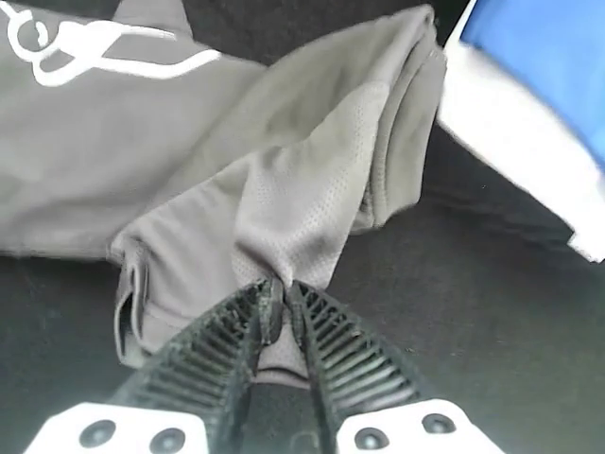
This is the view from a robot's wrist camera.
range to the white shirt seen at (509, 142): 18.6 centimeters
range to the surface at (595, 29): 17.7 centimeters
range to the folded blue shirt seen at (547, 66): 17.6 centimeters
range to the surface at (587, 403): 26.4 centimeters
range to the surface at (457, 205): 25.5 centimeters
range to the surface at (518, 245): 25.9 centimeters
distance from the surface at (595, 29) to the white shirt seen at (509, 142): 5.6 centimeters
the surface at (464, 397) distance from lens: 26.0 centimeters
